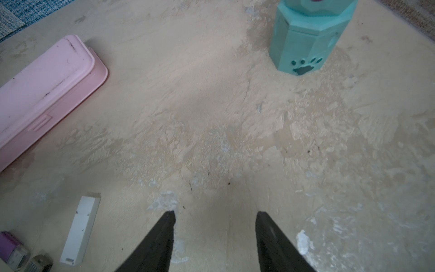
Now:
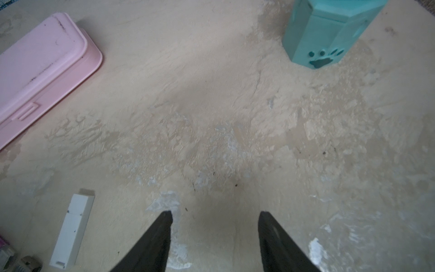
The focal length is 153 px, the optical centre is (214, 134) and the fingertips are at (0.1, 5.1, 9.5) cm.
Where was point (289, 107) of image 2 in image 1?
[276, 110]
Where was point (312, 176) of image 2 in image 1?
[298, 173]
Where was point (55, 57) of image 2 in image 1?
[67, 74]
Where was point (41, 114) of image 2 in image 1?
[53, 125]
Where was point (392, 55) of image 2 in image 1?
[368, 60]
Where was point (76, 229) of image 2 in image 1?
[84, 228]
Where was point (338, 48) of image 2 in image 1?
[316, 57]
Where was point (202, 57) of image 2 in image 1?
[197, 69]
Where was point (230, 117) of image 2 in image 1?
[223, 121]
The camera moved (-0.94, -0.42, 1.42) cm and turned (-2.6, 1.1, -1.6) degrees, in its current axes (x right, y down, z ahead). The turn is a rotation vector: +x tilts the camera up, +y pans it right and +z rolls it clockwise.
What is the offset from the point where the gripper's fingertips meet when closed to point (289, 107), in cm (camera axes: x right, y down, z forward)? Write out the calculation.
Match in image 1: (276, 110)
Lens distortion: small
Corrected for the turn = (276, 110) rotated by (2.6, -1.1, 1.6) degrees = (274, 105)
Parallax in x = 274 − 289 = -15 px
Pixels from centre = 274 − 214 = 60 px
Depth = (focal length × move right − pixels from centre × move ahead) ÷ parallax = (153 × (-0.94) − 60 × 1.42) ÷ (-15) = (-143.82 − 85.2) ÷ (-15) = -229.02 ÷ (-15) = 15.3 cm
Right of the camera = (x − centre x) × depth ÷ focal length = (289 − 214) × 15.3 ÷ 153 = 7.5 cm
Down from the camera = (y − centre y) × depth ÷ focal length = (107 − 134) × 15.3 ÷ 153 = -2.7 cm
Offset = (right, down, depth) − fingertips = (7.5, -2.7, 15.3) − (0.1, 5.1, 9.5) = (7.4, -7.8, 5.8) cm
Between the fingers? no
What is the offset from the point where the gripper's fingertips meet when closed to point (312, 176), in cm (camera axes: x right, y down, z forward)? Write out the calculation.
Match in image 1: (298, 173)
Lens distortion: small
Corrected for the turn = (298, 173) rotated by (2.6, -1.1, 1.6) degrees = (292, 168)
Parallax in x = 292 − 312 = -20 px
Pixels from centre = 292 − 214 = 78 px
Depth = (focal length × move right − pixels from centre × move ahead) ÷ parallax = (153 × (-0.94) − 78 × 1.42) ÷ (-20) = (-143.82 − 110.76) ÷ (-20) = -254.58 ÷ (-20) = 12.7 cm
Right of the camera ≈ 8.1 cm
Down from the camera ≈ 3.3 cm
Offset = (right, down, depth) − fingertips = (8.1, 3.3, 12.7) − (0.1, 5.1, 9.5) = (8.0, -1.8, 3.2) cm
Between the fingers? no
